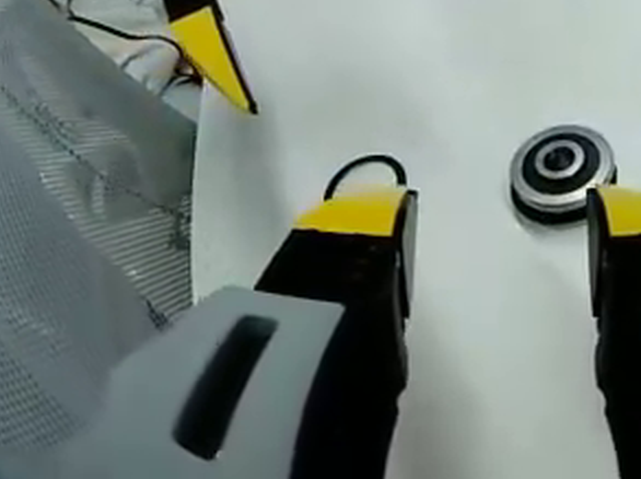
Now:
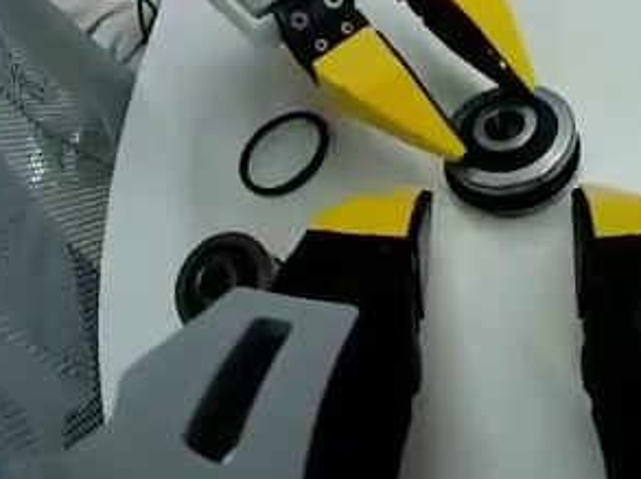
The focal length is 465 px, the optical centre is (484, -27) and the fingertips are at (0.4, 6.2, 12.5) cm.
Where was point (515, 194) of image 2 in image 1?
[565, 210]
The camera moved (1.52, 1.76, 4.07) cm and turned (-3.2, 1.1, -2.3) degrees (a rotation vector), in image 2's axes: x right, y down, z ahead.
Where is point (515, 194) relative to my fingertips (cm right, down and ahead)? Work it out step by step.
In image 1: (565, 210)
Lens distortion: too large to triangulate
Depth ≈ 12.2 cm
Right of the camera ≈ 0.9 cm
Down from the camera ≈ 6.3 cm
From the fingertips = (right, down, depth) − fingertips = (0.9, 6.3, 12.2) − (0.4, 6.2, 12.5) = (0.5, 0.1, -0.3) cm
Between the fingers? yes
